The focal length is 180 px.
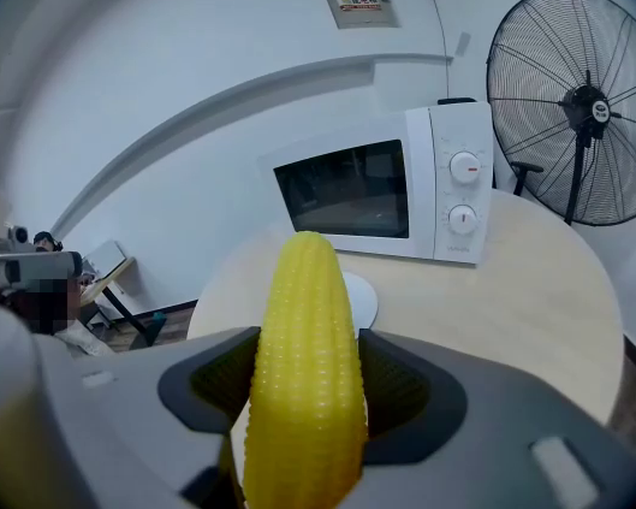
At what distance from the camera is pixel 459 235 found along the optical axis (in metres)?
0.244

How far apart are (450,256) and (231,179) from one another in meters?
1.310

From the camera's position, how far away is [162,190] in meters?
1.081

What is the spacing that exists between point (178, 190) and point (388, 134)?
58.32 inches

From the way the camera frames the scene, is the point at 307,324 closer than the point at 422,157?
Yes

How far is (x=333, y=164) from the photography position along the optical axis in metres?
0.297

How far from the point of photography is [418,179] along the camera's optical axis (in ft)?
0.764

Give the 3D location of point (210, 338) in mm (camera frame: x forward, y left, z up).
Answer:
(68, 46, -37)

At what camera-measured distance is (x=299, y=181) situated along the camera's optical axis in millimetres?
360

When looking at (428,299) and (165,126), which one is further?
(165,126)

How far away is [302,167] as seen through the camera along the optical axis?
0.335 meters

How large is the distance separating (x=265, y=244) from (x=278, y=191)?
0.737ft

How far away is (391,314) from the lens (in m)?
0.254

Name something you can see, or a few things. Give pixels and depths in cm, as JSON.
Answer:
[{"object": "plate", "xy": [356, 296], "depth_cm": 29.0}, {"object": "corn cob", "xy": [302, 388], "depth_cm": 6.2}]

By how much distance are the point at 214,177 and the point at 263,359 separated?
138.4cm

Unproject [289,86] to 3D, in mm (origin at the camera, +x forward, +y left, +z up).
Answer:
(882, 177, 1070)

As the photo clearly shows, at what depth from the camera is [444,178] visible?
0.211 m

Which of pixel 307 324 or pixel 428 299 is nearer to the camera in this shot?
pixel 307 324
